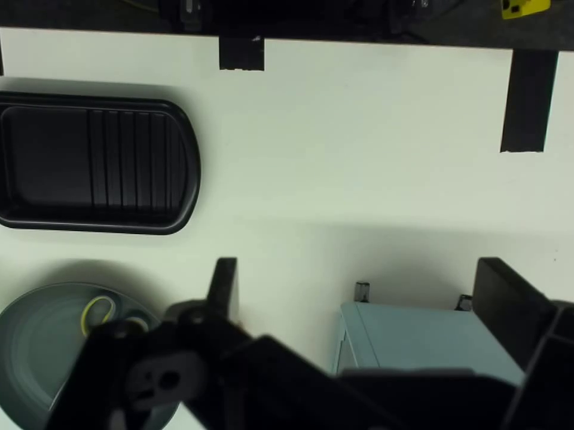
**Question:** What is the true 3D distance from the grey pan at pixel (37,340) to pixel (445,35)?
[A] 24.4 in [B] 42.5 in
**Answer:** B

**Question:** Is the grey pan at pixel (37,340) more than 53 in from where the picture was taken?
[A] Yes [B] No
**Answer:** B

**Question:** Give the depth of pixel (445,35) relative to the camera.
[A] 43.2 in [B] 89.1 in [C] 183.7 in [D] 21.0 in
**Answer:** A

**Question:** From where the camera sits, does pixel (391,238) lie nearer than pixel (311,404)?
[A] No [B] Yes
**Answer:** A

